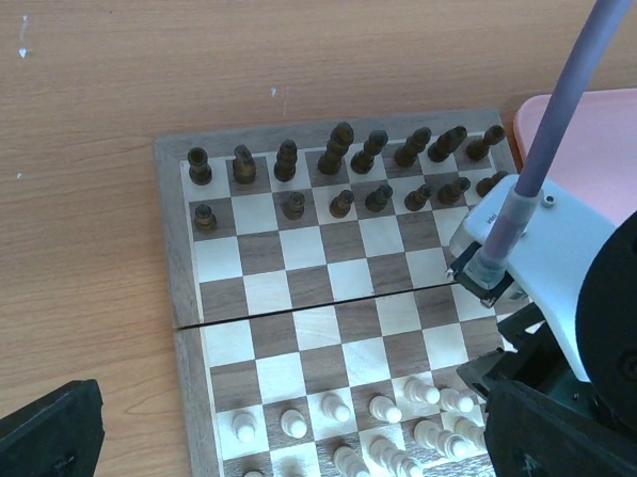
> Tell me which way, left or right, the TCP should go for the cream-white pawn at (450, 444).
Should be right.
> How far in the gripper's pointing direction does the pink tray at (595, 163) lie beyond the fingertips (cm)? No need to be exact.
Approximately 31 cm.
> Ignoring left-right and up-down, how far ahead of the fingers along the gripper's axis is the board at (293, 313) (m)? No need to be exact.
Roughly 0.18 m.
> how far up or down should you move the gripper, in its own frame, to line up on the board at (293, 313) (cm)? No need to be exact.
The gripper's vertical error to the board at (293, 313), expressed in its own frame, is 9 cm down.
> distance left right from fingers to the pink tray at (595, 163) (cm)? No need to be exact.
Roughly 28 cm to the right for the pink tray at (595, 163).
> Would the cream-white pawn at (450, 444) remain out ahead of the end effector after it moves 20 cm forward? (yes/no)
No
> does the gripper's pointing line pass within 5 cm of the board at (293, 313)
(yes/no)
No
